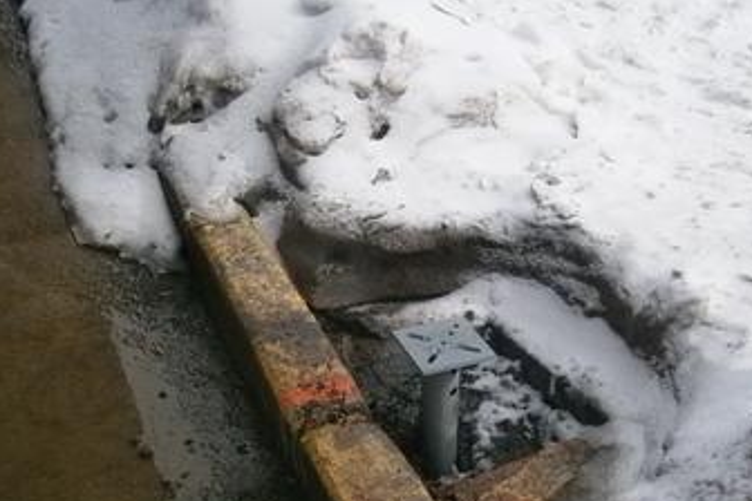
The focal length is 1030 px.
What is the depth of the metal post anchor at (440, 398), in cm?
261.1
